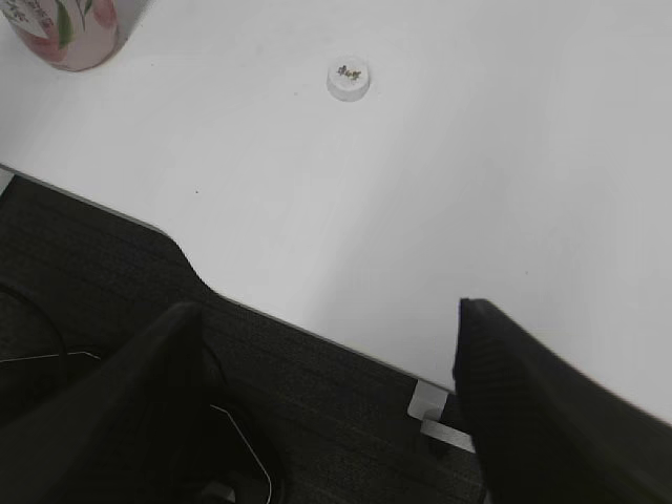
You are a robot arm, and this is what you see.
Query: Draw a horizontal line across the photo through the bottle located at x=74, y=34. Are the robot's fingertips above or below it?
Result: The robot's fingertips appear below the bottle located at x=74, y=34 in the photo.
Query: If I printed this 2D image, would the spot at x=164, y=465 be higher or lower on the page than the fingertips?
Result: The spot at x=164, y=465 is lower in the 2D image.
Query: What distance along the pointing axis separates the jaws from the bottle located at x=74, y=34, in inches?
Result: For the fingertips to be even with the bottle located at x=74, y=34, the arm must advance 10.0 in.
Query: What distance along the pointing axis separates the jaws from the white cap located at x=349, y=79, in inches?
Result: For the fingertips to be even with the white cap located at x=349, y=79, the arm must advance 10.3 in.
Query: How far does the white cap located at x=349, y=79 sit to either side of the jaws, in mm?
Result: Taken left-right from the claw, the white cap located at x=349, y=79 is located 16 mm right.
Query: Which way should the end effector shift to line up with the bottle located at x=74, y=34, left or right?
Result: Measured against the claw, the bottle located at x=74, y=34 lies left.
